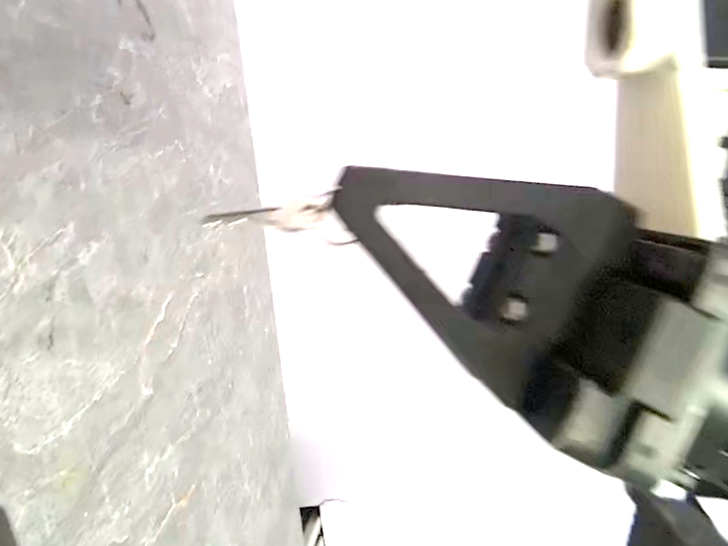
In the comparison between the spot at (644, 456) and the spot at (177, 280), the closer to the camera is the spot at (644, 456).
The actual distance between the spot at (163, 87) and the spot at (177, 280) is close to 11.6 centimetres.
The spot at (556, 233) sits 18.8 centimetres from the camera.
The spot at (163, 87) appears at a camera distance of 38.7 centimetres.
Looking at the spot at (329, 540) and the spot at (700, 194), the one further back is the spot at (329, 540).
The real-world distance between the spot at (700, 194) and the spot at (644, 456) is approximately 7.2 centimetres.
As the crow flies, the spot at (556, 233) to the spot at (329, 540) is 58.1 centimetres.
